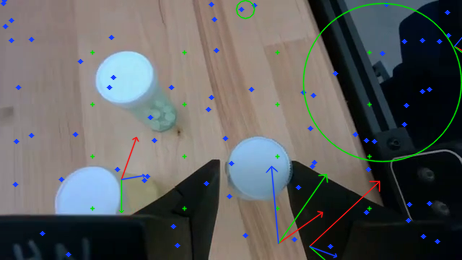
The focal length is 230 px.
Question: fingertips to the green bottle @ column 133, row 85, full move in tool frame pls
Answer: Left: 56 mm, up: 39 mm and forward: 13 mm.

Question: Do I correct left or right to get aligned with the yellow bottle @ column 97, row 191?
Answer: Left.

